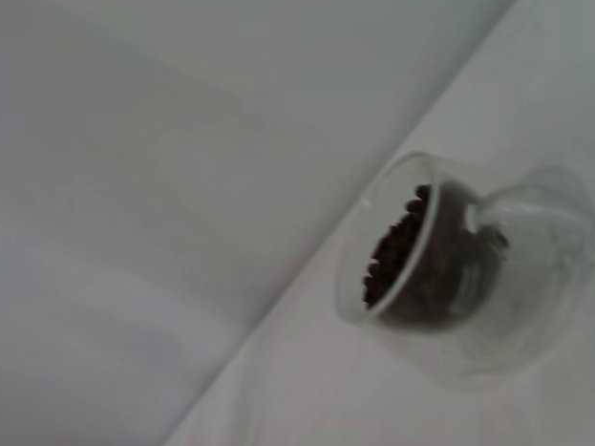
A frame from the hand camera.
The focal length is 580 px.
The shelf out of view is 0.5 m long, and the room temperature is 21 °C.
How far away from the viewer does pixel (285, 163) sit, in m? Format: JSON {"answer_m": 0.553}
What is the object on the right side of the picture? It is a clear glass cup with a handle, holding dark brown beans.
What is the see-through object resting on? A white surface
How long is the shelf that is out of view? The shelf is 0.5 m long.
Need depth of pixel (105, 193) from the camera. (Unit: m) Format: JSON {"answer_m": 0.585}
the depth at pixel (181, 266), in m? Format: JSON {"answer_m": 0.646}
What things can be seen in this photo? A clear glass cup, dark brown beans, a white surface
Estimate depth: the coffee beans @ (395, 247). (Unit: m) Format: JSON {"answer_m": 0.279}
